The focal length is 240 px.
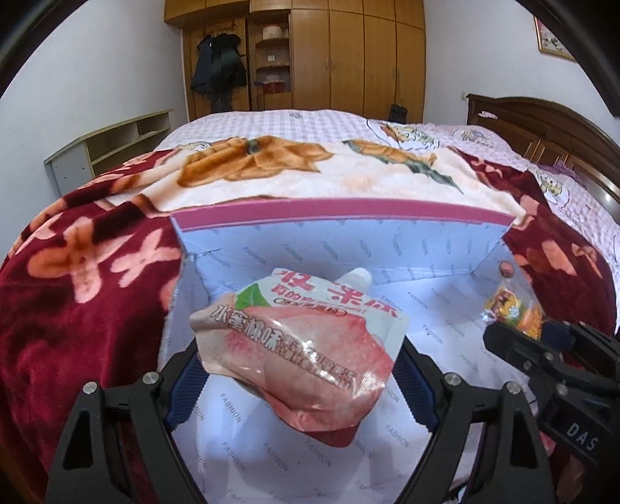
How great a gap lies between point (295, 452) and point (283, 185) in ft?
1.157

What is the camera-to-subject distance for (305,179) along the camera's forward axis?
382 millimetres

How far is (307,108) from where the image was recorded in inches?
88.61

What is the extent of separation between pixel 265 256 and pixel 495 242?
0.212 meters

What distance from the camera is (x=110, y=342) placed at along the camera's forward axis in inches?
5.40

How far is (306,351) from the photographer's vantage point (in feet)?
0.235

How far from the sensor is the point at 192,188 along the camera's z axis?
38.8 centimetres

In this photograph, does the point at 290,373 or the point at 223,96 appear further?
the point at 223,96

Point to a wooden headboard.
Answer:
[550,128]

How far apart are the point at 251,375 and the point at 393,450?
122 millimetres

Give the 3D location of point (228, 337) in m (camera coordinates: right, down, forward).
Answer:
(-0.025, 0.026, 0.080)

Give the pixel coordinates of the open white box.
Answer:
(341, 248)

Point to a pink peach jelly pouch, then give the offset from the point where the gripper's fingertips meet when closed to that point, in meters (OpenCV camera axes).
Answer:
(298,341), offset (0.000, -0.010, -0.057)

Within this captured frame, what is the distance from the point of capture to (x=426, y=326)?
17.4 cm

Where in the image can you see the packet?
[512, 310]

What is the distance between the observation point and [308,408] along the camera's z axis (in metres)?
0.065

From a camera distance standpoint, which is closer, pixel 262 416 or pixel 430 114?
pixel 262 416

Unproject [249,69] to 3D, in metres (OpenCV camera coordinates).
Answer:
(-0.634, -2.487, 2.204)

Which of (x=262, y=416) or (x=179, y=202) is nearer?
(x=262, y=416)

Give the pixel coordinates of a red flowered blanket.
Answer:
(78, 279)

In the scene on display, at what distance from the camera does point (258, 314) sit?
80 millimetres

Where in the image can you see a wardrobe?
(349, 58)

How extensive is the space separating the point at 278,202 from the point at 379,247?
8.4 cm
